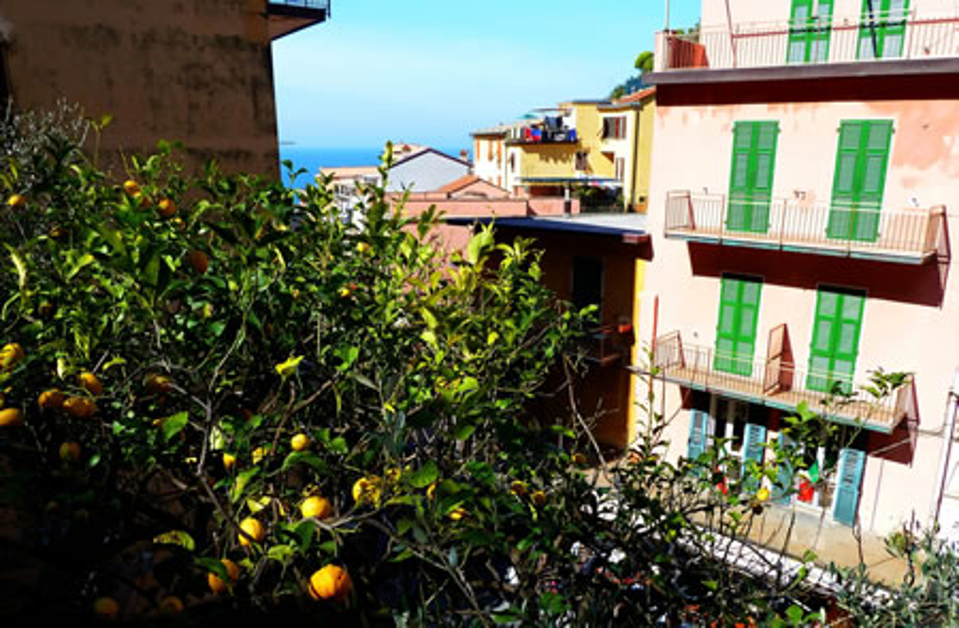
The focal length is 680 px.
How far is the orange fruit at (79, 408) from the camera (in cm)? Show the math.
Endpoints: (62, 404), (96, 408)
True size ≈ 12.3 cm
Apparent size = √((96 − 62)² + (408 − 404)²) = 34 px
Distance from the camera = focal length × true size ÷ apparent size = 680 × 12.3 ÷ 34 = 246.0 cm
